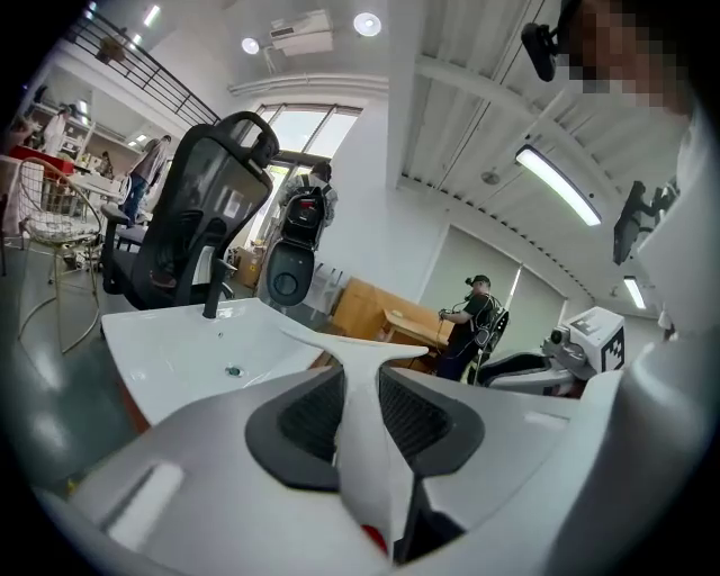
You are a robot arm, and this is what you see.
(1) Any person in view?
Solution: yes
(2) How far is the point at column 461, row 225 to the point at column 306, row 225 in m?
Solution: 2.64 m
